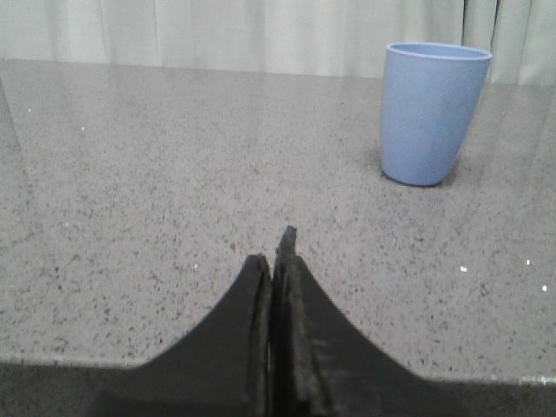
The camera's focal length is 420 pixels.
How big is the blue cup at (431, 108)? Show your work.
True size ≈ 12.2 cm
Edges: (422, 185), (440, 44)
Apparent size = √((440 - 422)² + (185 - 44)²) = 142 px
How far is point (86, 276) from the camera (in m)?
0.236
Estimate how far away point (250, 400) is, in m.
0.060
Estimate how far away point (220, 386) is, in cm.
6.1
